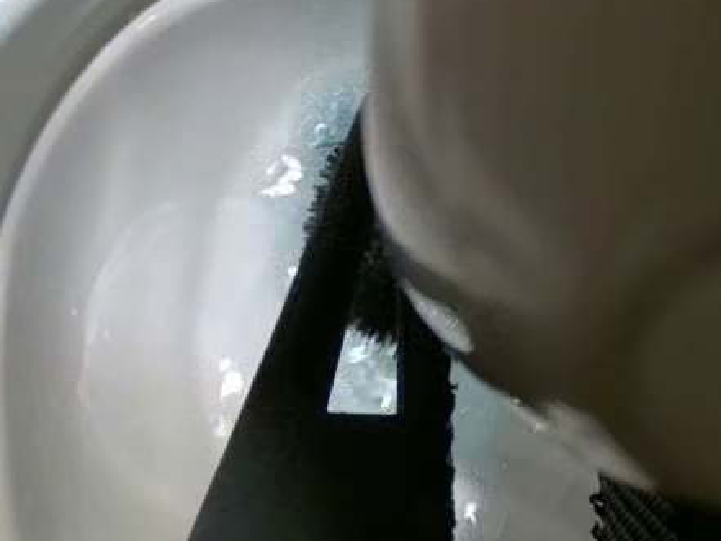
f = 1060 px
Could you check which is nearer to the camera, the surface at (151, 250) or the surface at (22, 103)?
The surface at (22, 103) is in front.
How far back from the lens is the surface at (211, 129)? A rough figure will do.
Around 412 mm.
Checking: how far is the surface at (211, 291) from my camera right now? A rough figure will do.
It's about 439 mm away.
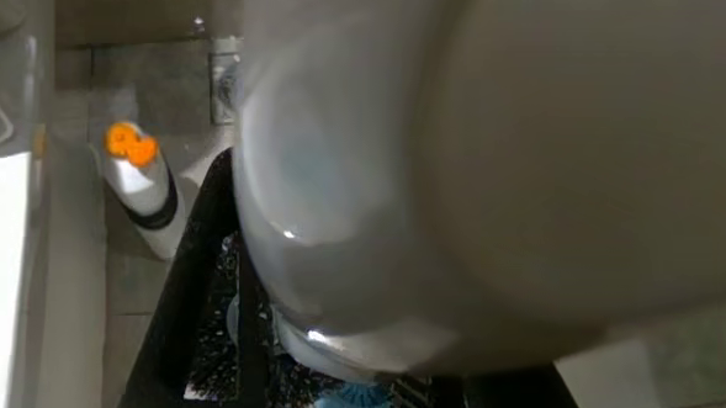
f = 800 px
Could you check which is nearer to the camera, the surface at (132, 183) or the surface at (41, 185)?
The surface at (41, 185) is in front.
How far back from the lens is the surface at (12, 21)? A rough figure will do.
Around 494 mm.
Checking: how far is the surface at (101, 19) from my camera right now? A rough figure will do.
It's about 877 mm away.
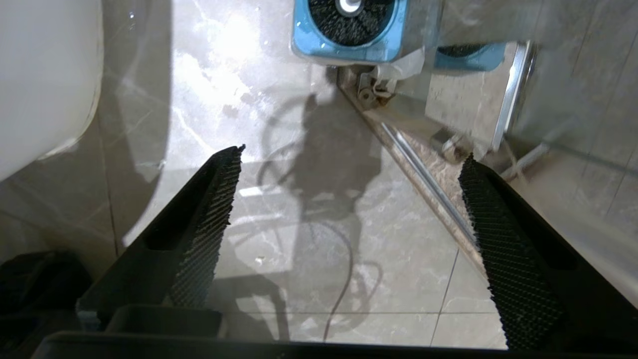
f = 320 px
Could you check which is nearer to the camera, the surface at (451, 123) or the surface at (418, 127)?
The surface at (451, 123) is in front.
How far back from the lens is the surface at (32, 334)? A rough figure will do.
Around 328 mm.
